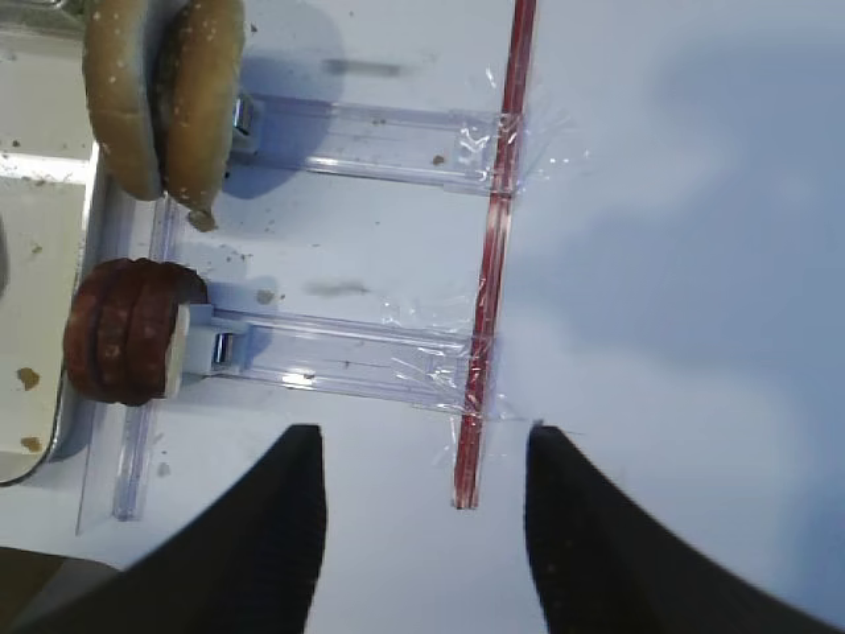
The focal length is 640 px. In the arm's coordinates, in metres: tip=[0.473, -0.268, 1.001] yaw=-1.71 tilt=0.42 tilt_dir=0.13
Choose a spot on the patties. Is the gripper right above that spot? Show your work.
Patties: at (126, 332)
Spot straight below the gripper: (468, 359)
Offset right in the image ≈ -0.138 m
Offset up in the image ≈ 0.013 m
Image right, in the arm's axes = (cos(yaw), sin(yaw)) = (cos(-1.71), sin(-1.71)) = (-0.139, -0.990)
Image up, in the arm's axes = (-sin(yaw), cos(yaw)) = (0.990, -0.139)
Move = offset right × image right + offset up × image up = -0.138 × (-0.139, -0.990) + 0.013 × (0.990, -0.139) = (0.032, 0.135) m
New position = tip + move = (0.473, -0.268) + (0.032, 0.135) = (0.505, -0.133) m
Length of the move = √(0.032² + 0.135²) = 0.139 m
Lined up (within 0.02 m)? 0.139 ≥ 0.02, so no
